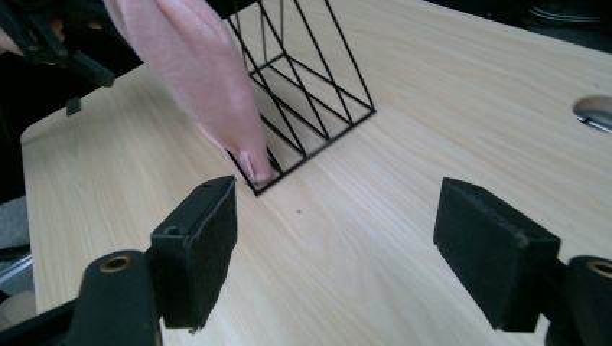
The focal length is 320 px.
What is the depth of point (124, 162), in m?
0.39
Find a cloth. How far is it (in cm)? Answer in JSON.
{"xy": [208, 80], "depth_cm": 23.9}
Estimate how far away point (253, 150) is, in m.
0.29
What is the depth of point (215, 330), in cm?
24.3
